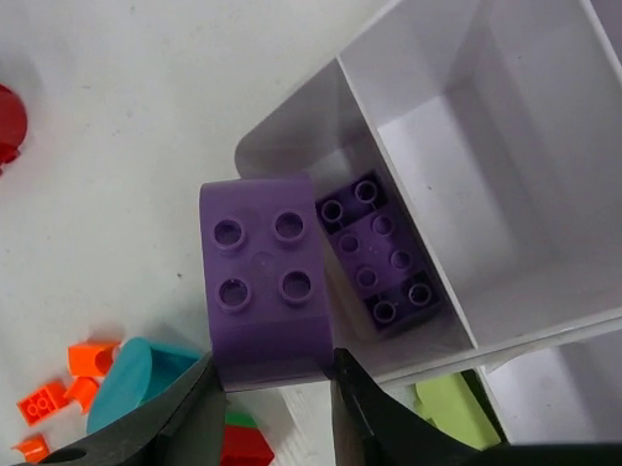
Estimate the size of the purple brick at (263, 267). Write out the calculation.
True size ≈ 5.5 cm
Endpoints: (253, 179), (276, 382)
Size in the image = √((276 − 253)² + (382 − 179)²) = 204 px
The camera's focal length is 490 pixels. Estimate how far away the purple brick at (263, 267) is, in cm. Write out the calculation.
Distance = focal length × true size ÷ size in the image = 490 × 5.5 ÷ 204 = 13.2 cm
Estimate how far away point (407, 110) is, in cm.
21.3
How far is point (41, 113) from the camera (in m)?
0.26
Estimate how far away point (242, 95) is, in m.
0.23
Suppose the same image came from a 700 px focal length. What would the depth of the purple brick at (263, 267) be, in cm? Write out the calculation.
Distance = focal length × true size ÷ size in the image = 700 × 5.5 ÷ 204 = 18.9 cm
